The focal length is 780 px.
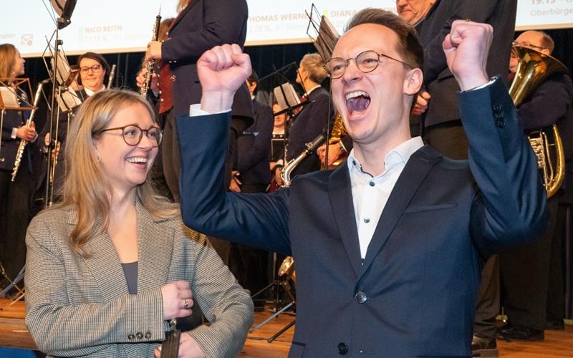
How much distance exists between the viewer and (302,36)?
256 inches

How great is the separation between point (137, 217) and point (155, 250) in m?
0.16

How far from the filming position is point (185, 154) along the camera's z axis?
1750 mm

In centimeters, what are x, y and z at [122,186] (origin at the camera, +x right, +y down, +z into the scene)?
(-57, 3, 274)

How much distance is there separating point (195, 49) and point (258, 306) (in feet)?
8.22

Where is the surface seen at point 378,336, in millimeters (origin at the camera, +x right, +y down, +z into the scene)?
(187, 320, 1589)

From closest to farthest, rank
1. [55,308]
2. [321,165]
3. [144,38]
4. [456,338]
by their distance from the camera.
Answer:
[456,338] < [55,308] < [321,165] < [144,38]

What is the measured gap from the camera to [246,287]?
5.94m

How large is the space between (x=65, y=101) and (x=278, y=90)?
60.2 inches

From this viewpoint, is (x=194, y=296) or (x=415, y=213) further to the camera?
(x=194, y=296)

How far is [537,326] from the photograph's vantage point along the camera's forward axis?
439cm

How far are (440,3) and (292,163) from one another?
5.04ft

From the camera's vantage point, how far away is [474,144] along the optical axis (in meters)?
1.53

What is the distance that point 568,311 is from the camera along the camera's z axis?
19.9 feet

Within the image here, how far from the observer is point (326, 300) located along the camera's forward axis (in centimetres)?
166

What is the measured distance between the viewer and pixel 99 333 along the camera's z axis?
7.70ft

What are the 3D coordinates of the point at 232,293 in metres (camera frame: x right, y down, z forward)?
(-0.18, 0.38, 2.60)

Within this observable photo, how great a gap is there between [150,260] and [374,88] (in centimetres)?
107

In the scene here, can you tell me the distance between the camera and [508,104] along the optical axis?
1.55 meters

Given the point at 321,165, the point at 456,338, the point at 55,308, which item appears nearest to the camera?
the point at 456,338

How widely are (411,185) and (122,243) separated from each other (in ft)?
4.05

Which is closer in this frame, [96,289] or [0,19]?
[96,289]

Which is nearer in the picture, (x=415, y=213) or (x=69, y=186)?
(x=415, y=213)
